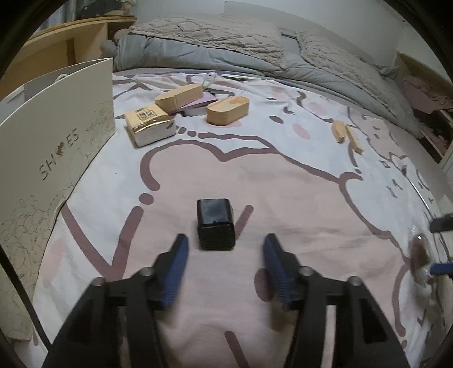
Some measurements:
- The small black cube-shaped block: how wide? A rough figure will do.
- 2 cm
- what length is the small black cube-shaped block
A rough figure will do.
- 4 cm
- what is distance of the small black cube-shaped block to the camera
A rough figure will do.
- 11 cm
